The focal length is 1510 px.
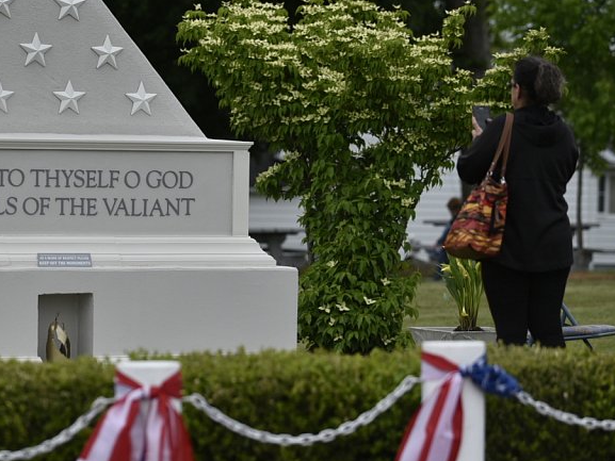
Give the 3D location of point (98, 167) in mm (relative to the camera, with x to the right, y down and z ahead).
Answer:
(-1472, -443, 10606)

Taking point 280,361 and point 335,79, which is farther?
point 335,79

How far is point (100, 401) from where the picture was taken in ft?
21.3

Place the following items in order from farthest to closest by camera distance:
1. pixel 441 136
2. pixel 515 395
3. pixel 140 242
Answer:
pixel 441 136 > pixel 140 242 > pixel 515 395

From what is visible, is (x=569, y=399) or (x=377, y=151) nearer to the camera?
(x=569, y=399)

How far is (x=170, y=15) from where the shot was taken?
27.6 metres

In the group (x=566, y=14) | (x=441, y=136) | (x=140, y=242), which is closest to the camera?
(x=140, y=242)

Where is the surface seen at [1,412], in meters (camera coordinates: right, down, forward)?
(-1.35, 0.81, 6.66)

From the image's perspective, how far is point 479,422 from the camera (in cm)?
676

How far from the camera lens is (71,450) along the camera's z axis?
667 centimetres

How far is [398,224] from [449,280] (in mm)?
879

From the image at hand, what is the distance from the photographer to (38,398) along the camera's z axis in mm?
6720

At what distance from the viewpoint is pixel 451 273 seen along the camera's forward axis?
11.7m

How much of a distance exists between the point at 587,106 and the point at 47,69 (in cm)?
1901

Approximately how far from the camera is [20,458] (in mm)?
6488

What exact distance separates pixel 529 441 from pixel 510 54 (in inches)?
239

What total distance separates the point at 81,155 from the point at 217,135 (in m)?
19.4

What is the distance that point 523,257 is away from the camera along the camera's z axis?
7707 millimetres

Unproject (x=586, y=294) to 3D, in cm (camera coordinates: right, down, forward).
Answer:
(391, 89, 2144)

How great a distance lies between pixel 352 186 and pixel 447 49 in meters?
1.45

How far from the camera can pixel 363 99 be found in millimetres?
12276

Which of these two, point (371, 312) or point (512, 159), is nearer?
point (512, 159)

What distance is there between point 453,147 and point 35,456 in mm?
6735
